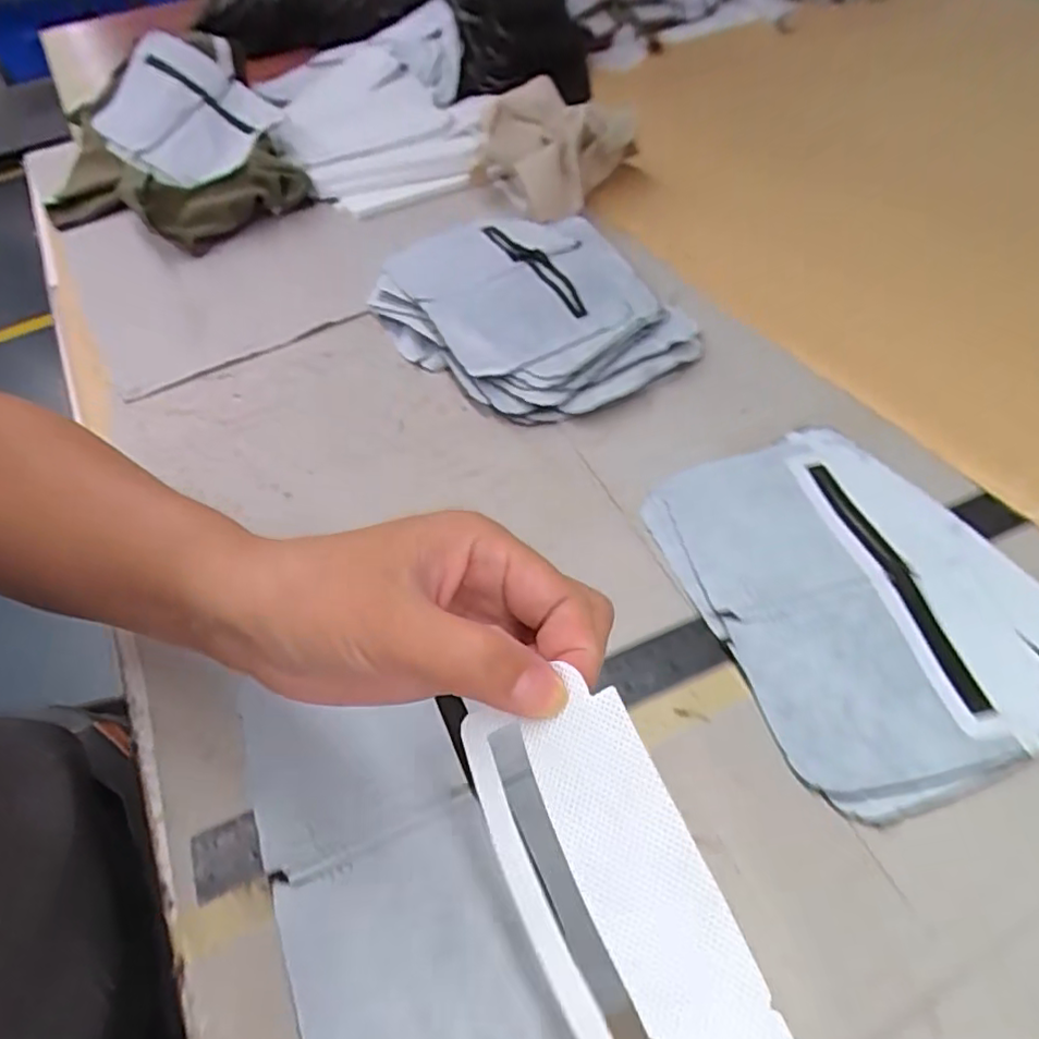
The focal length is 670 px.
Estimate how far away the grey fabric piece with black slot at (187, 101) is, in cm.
73.1
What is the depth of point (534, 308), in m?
0.491
